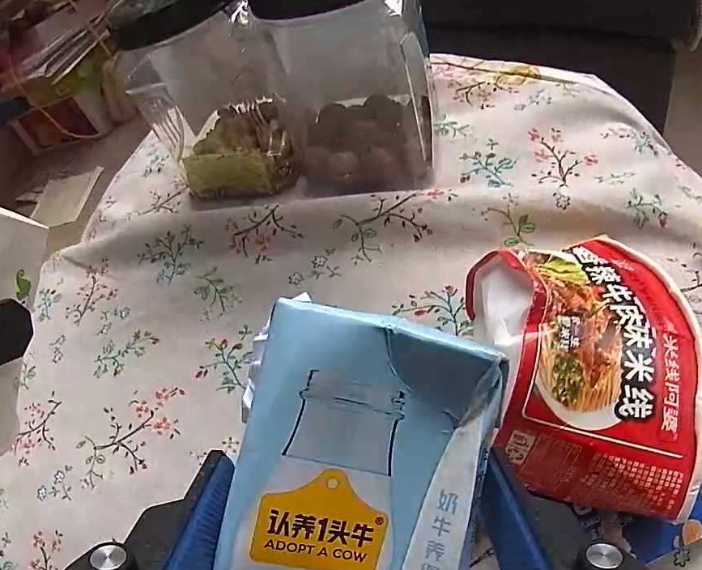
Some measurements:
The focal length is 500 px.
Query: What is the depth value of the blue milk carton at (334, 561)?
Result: 0.086 m.
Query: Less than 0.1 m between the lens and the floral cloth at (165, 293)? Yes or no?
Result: No.
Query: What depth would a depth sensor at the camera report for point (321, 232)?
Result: 0.316 m.
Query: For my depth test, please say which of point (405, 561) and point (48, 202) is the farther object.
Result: Point (48, 202).
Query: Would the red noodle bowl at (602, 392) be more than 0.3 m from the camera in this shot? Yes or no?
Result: No.
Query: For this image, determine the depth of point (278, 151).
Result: 0.350 m.
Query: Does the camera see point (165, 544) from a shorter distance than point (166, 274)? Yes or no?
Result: Yes.
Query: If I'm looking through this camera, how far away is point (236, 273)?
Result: 0.322 m.
